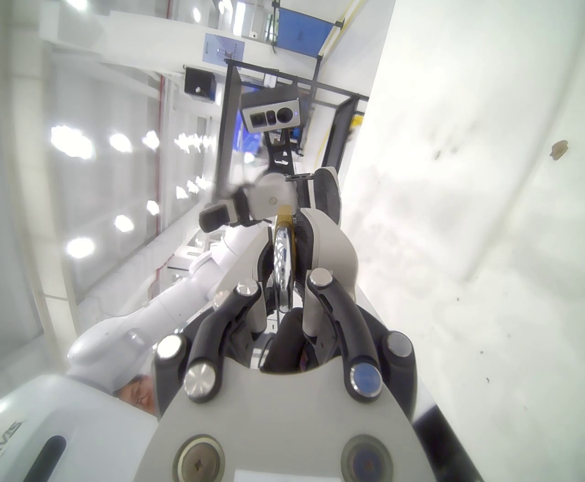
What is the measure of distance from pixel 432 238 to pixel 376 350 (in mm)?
226

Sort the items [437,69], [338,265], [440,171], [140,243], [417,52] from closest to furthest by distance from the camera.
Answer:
[338,265] → [440,171] → [437,69] → [417,52] → [140,243]

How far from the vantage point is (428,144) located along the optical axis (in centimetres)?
27.6

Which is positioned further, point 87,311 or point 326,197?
point 87,311

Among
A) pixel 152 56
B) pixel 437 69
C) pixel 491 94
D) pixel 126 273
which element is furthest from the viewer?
pixel 126 273

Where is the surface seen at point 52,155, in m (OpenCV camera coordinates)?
(-3.621, -1.192, 3.085)

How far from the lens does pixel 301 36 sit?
8.989ft

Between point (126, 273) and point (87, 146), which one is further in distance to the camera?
point (126, 273)

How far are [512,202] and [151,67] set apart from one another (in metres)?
4.47

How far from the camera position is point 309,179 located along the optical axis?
227mm

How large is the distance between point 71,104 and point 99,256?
109.48 inches

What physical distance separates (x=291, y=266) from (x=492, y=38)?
0.31 m

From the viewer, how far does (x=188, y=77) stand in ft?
10.39

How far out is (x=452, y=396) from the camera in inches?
7.53

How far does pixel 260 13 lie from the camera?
137.23 inches

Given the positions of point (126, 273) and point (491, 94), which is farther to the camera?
point (126, 273)

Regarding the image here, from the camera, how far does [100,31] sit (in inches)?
112.25

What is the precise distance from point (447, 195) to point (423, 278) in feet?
0.32

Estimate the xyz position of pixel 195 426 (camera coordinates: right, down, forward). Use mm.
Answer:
(-23, 48, 51)

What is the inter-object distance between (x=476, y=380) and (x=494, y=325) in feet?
0.17

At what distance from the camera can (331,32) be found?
8.480ft

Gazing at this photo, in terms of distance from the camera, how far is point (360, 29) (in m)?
2.03

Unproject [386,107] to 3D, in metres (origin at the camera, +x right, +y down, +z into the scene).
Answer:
(0.178, -0.232, 0.396)
